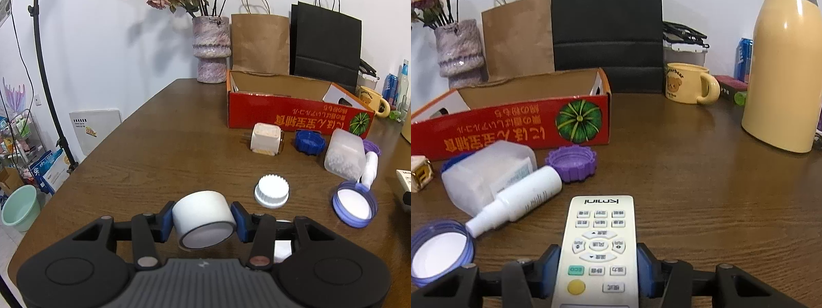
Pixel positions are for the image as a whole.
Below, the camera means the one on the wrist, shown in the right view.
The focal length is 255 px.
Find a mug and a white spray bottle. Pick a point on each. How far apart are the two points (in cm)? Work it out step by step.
Mug: at (689, 88), depth ≈ 48.0 cm
White spray bottle: at (518, 199), depth ≈ 21.4 cm
Offset in the image plane ≈ 34.2 cm
Depth offset = 48.0 - 21.4 = 26.6 cm
Distance = √(offset in the image plane² + depth offset²) = √(34.2² + 26.6²) = 43.3 cm
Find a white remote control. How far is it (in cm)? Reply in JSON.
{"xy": [600, 226], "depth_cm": 15.2}
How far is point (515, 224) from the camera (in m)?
0.220
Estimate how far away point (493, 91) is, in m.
0.493
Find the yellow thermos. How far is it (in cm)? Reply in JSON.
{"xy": [792, 73], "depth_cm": 25.6}
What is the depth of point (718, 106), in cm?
49.4
